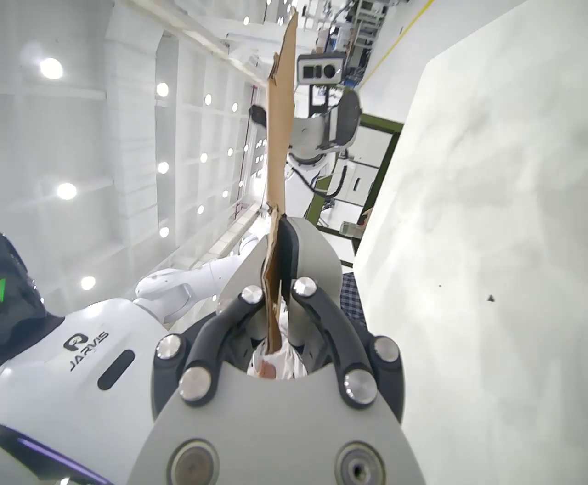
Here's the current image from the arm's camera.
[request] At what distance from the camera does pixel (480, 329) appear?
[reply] Roughly 215mm.
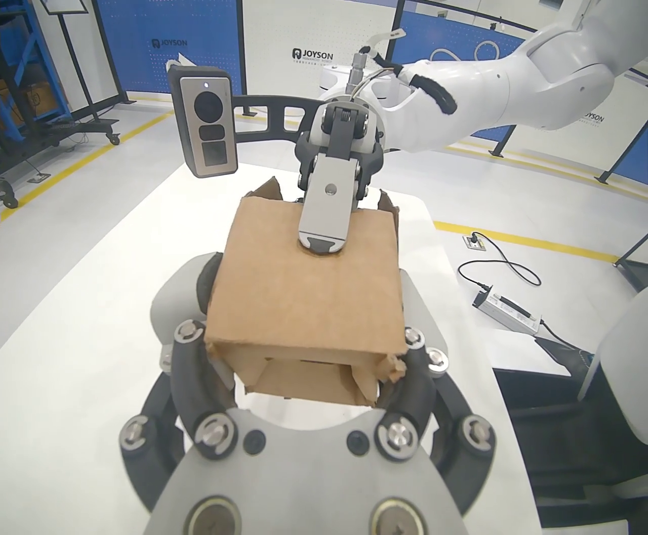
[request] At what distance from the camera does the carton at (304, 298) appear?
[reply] Roughly 90mm.
